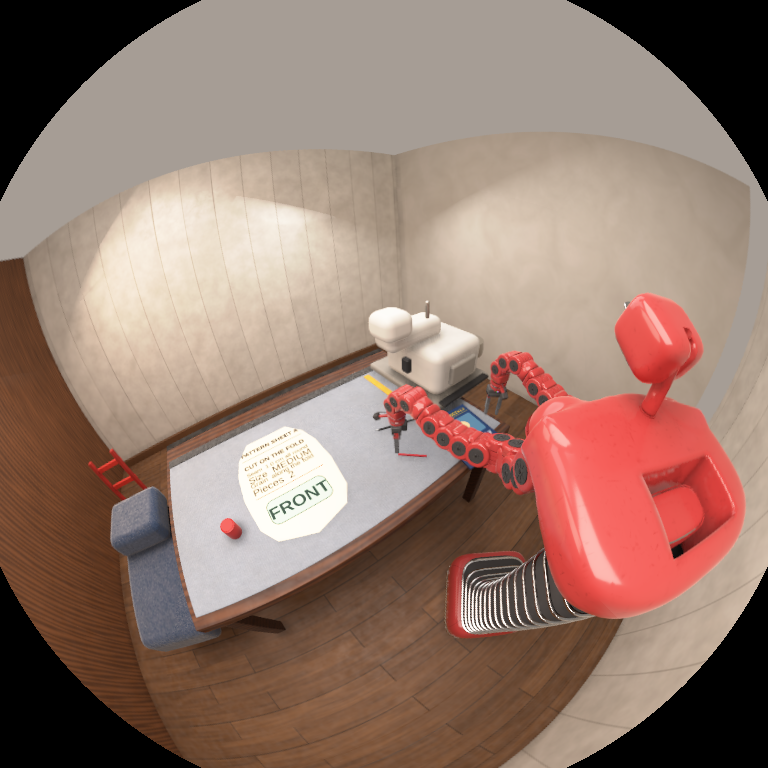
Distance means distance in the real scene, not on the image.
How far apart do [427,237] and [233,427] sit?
2.752 metres

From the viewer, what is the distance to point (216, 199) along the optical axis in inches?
60.85

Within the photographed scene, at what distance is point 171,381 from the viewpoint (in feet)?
6.576

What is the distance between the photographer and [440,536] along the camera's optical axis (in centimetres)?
144.8

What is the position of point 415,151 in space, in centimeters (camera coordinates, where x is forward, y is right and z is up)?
(207.4, 36.2, 267.4)

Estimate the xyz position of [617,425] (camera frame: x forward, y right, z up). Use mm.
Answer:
(290, 379, -67)

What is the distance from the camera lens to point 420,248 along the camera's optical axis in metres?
2.801

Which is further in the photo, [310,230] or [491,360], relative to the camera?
[491,360]

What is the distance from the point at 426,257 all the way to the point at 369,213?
87.5cm

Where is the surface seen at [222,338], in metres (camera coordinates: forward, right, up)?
(2.223, -1.642, 0.463)

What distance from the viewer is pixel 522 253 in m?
1.861

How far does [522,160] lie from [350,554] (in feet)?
9.451

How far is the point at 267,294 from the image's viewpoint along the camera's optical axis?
2337mm

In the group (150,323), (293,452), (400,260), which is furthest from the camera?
(400,260)

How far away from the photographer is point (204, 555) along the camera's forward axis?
0.690 metres

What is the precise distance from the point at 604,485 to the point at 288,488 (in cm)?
108.3

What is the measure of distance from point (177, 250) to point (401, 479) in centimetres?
256.1

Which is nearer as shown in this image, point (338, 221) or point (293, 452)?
point (293, 452)

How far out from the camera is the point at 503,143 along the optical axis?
1.369m

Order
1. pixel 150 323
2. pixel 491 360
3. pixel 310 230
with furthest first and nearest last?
pixel 491 360 → pixel 310 230 → pixel 150 323

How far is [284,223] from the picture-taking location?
6.824 ft

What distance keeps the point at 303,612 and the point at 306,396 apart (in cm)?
136.6

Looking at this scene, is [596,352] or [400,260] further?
[400,260]
